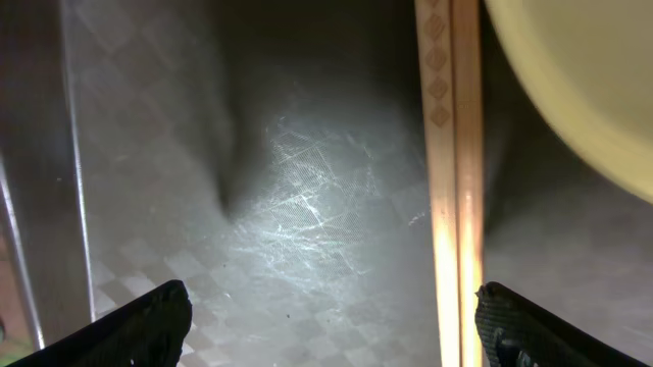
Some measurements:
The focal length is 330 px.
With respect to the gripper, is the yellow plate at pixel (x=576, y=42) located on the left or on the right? Relative to my fingers, the yellow plate at pixel (x=576, y=42) is on my right.
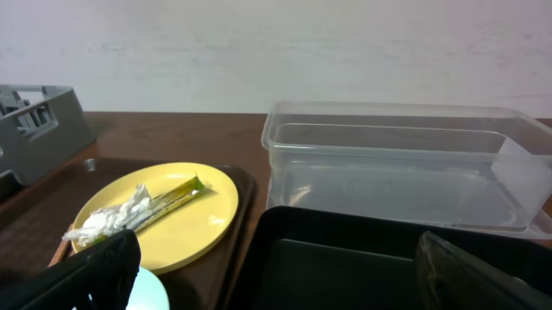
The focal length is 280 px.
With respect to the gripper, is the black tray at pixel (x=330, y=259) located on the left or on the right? Relative to my fingers, the black tray at pixel (x=330, y=259) is on my right.
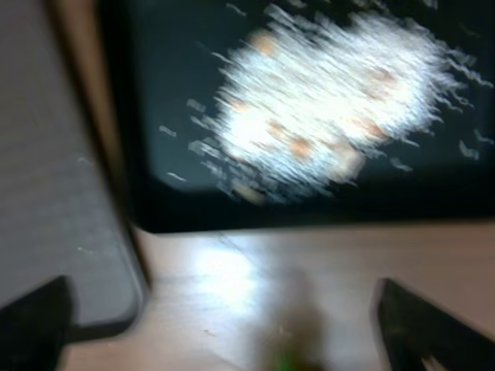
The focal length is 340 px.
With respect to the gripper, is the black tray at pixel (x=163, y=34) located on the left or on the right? Relative to my fingers, the black tray at pixel (x=163, y=34) is on my left.
